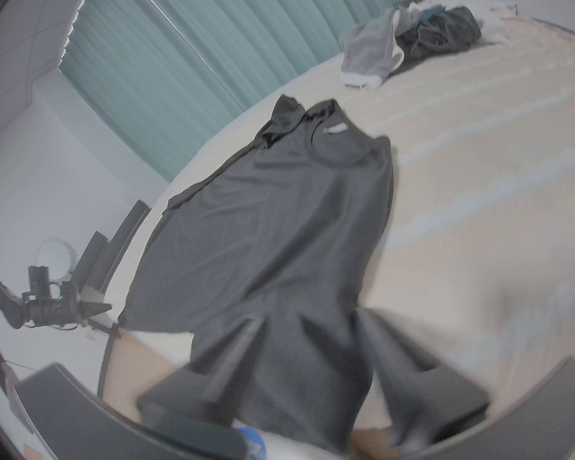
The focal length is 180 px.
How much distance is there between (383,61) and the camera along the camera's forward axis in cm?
22.8

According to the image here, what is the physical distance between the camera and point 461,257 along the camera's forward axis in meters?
0.077

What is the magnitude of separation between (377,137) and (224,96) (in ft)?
6.039

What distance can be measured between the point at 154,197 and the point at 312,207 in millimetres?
2800

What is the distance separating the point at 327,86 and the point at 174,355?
639mm

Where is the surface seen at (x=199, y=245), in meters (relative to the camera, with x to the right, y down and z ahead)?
(-0.140, 0.025, 0.284)

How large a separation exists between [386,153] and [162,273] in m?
0.407

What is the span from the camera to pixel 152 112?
5.188 ft

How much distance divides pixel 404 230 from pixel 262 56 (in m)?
1.755

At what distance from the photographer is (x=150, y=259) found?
1.416ft

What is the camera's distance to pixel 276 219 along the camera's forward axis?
0.199 meters

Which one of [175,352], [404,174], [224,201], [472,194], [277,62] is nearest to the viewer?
[472,194]

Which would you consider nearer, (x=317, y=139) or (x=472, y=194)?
(x=472, y=194)

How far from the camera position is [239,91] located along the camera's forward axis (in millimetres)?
1403

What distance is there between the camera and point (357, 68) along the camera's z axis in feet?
0.889

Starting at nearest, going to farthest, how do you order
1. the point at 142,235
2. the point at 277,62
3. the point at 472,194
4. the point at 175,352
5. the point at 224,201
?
1. the point at 472,194
2. the point at 175,352
3. the point at 224,201
4. the point at 142,235
5. the point at 277,62

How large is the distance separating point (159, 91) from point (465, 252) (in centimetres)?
239.5

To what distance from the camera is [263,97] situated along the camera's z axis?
1.427m

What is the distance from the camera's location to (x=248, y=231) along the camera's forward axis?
0.723ft

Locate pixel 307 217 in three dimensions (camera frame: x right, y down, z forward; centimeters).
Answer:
(1.8, -1.1, 16.3)

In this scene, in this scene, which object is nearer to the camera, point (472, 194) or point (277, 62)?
point (472, 194)

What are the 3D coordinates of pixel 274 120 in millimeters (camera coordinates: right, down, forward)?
(-28, -215, 334)

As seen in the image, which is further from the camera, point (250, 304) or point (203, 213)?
point (203, 213)
